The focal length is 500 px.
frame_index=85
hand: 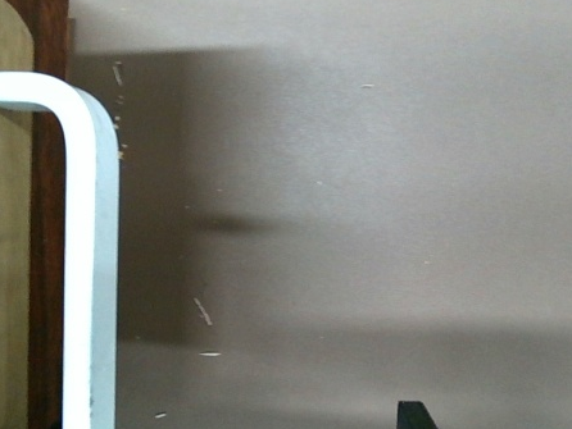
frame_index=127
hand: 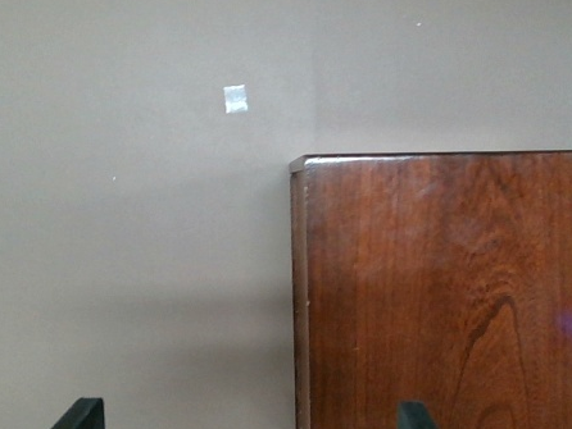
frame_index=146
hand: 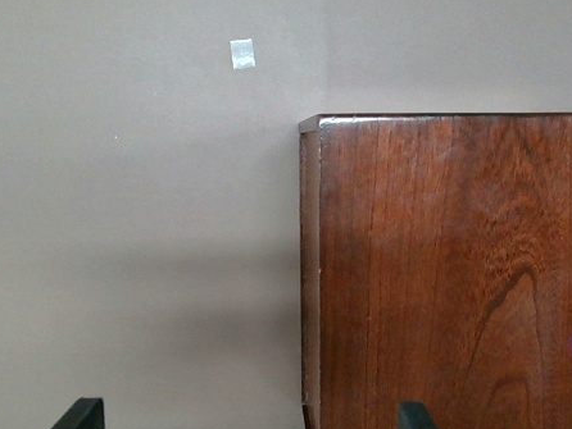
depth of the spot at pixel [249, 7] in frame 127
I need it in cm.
approx. 56.1 cm
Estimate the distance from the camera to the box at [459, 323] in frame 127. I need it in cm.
approx. 38.7 cm
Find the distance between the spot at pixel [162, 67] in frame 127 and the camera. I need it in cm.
approx. 56.0 cm
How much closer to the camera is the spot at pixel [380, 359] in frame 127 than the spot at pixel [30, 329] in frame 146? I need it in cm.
18.4 cm
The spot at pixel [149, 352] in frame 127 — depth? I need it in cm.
approx. 58.3 cm
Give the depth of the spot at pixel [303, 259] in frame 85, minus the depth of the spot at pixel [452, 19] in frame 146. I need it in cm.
-28.0 cm
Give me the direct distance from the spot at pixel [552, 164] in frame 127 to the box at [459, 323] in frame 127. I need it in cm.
approx. 14.2 cm
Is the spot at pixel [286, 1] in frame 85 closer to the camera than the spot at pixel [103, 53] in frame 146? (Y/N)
Y
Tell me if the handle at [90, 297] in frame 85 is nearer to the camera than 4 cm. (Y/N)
N
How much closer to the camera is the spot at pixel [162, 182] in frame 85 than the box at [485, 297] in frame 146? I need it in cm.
9.7 cm
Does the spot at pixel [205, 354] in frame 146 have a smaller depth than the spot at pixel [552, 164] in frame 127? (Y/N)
N
